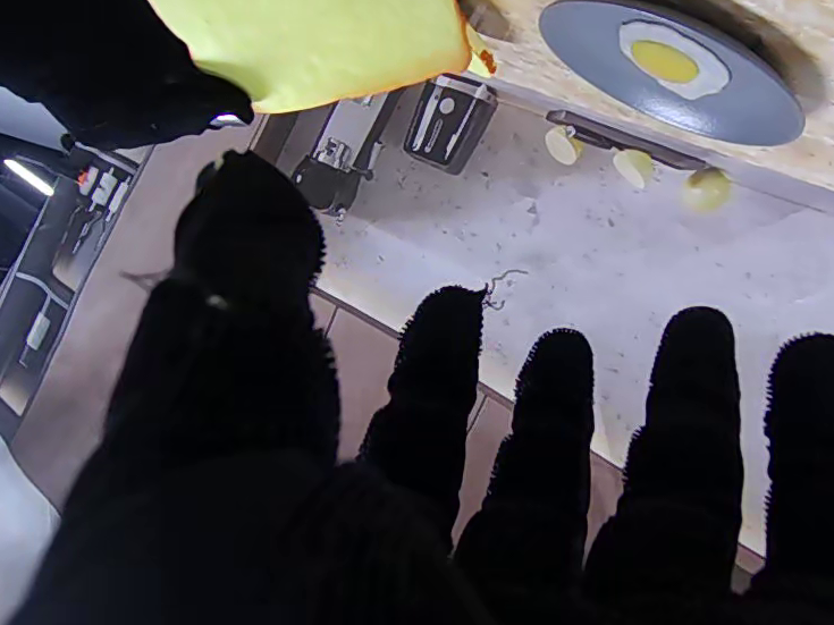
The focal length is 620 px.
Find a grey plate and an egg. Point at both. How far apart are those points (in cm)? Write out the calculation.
Grey plate: at (747, 116), depth ≈ 41.6 cm
Egg: at (672, 59), depth ≈ 39.2 cm
Difference across the image ≈ 6.5 cm
Depth difference = 41.6 − 39.2 = 2.4 cm
Distance = √(difference across the image² + depth difference²) = √(6.5² + 2.4²) = 6.9 cm
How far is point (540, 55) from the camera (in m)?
0.55
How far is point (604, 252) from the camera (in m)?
0.66
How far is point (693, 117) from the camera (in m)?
0.47
